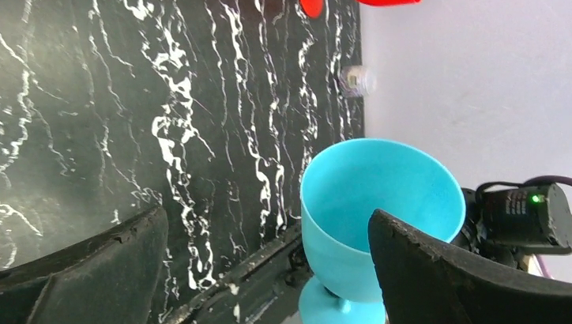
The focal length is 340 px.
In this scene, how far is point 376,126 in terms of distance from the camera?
812mm

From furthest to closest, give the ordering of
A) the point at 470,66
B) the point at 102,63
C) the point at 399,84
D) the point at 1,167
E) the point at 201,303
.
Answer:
the point at 399,84
the point at 470,66
the point at 201,303
the point at 102,63
the point at 1,167

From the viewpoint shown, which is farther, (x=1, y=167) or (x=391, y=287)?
(x=1, y=167)

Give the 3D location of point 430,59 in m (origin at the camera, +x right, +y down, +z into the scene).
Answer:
(0.296, -0.209, 0.714)

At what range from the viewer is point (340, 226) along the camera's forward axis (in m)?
0.219

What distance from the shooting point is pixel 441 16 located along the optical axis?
0.684m

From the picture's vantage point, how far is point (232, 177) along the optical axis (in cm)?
43.6

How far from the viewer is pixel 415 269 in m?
0.097

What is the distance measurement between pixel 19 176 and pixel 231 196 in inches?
9.18

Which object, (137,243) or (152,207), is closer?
(137,243)

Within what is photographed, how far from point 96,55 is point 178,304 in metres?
0.271

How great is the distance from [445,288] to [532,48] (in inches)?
27.82

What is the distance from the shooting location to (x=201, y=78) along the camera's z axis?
1.257 ft

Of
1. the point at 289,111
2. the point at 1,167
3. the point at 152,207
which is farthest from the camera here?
the point at 289,111

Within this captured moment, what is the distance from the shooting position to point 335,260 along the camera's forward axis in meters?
0.175

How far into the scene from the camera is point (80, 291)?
0.251ft

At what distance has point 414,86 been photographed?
74.4 cm

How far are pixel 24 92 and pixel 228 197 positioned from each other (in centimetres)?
24.5

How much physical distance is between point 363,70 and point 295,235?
0.323m

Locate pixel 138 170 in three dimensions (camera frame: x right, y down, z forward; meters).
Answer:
(-0.143, 0.008, 0.324)

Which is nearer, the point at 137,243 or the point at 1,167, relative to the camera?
the point at 137,243

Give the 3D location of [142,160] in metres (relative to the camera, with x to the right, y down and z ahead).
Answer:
(-0.140, -0.001, 0.327)

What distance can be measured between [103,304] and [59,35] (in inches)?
10.05
